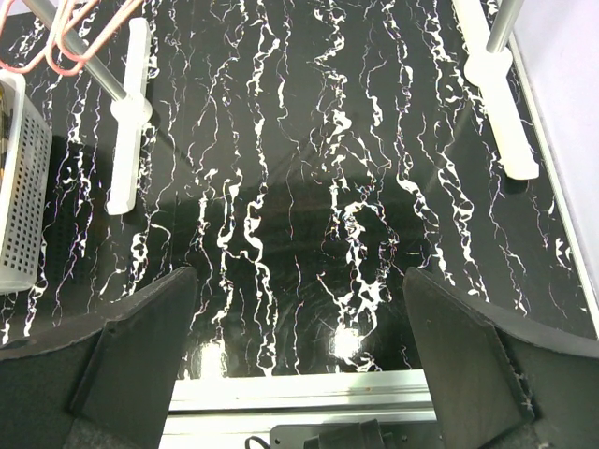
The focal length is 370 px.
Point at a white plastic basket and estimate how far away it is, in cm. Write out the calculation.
Position in the image: (30, 137)
Endpoints: (25, 94), (25, 289)
Apparent size = 289 - 94 = 195 px
True size ~ 28.3 cm
Depth = focal length * true size / apparent size = 370 * 28.3 / 195 = 53.7 cm
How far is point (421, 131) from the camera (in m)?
0.517
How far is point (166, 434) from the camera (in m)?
0.435
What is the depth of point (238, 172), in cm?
54.0
